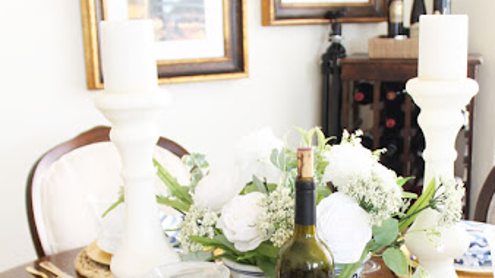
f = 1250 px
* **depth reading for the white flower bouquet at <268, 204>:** 1.61 m.
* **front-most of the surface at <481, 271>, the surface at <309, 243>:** The surface at <309, 243>.
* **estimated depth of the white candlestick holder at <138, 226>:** 1.75 m.
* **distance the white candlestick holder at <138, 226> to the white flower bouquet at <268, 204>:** 0.23 m.
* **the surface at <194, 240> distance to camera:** 1.69 m.
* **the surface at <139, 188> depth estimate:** 1.74 m.
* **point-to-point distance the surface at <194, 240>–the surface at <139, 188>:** 0.12 m.
